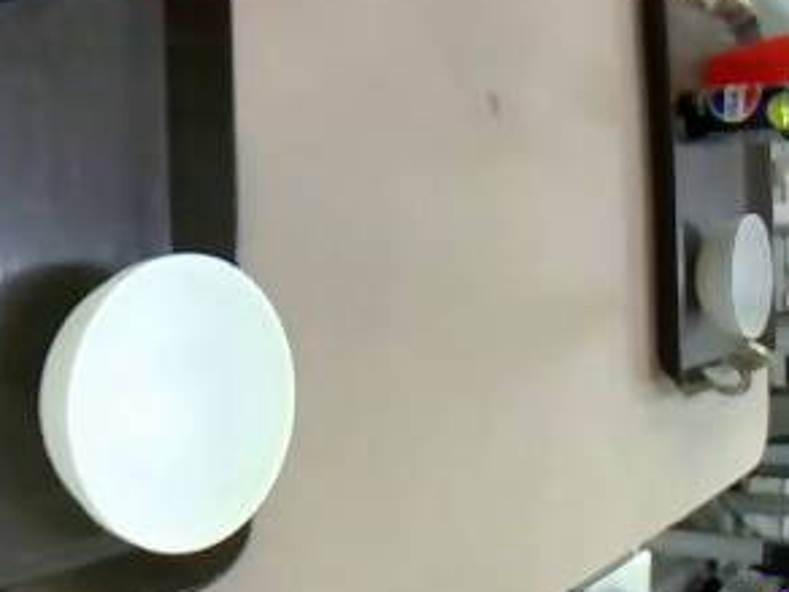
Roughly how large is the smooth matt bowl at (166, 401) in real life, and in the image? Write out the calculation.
Real size ~ 10.9 cm
Edge pixels: (167, 258), (167, 552)
Size in pixels = 552 - 258 = 294 px
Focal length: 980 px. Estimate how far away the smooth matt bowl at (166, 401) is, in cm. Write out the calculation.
Depth = focal length * real size / size in pixels = 980 * 10.9 / 294 = 36.3 cm
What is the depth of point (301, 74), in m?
0.481
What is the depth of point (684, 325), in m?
0.861
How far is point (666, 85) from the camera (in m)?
0.801
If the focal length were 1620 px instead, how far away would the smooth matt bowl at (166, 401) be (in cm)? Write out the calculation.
Depth = focal length * real size / size in pixels = 1620 * 10.9 / 294 = 60.1 cm
